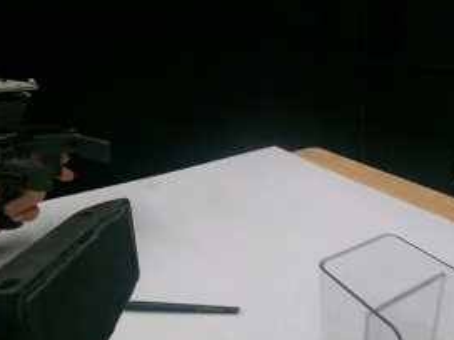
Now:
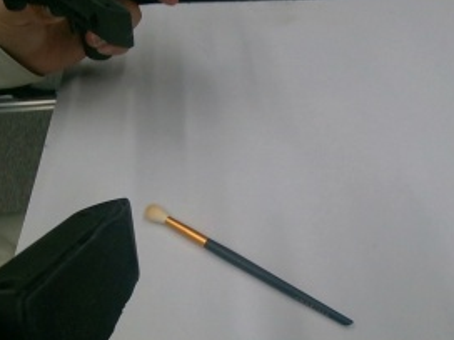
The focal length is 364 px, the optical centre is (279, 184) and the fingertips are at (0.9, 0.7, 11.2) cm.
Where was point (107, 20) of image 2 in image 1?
[34, 175]
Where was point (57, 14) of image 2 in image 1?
out of view
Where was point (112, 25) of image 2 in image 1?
[38, 178]
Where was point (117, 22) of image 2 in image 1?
[42, 175]
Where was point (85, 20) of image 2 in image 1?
[19, 179]
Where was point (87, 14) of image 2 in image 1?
[20, 174]
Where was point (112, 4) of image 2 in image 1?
[37, 166]
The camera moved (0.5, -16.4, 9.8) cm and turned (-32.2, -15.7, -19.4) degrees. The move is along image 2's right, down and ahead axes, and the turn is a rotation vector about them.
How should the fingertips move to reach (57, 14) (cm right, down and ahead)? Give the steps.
Same point in image 1: out of view, so can't triangulate
Depth by eye ≈ 21.0 cm
Right of the camera ≈ -13.0 cm
Down from the camera ≈ -10.0 cm
From the fingertips = (right, down, depth) - fingertips = (-13.0, -10.0, 21.0) - (0.9, 0.7, 11.2) = (-13.9, -10.7, 9.8) cm
Between the fingers? no
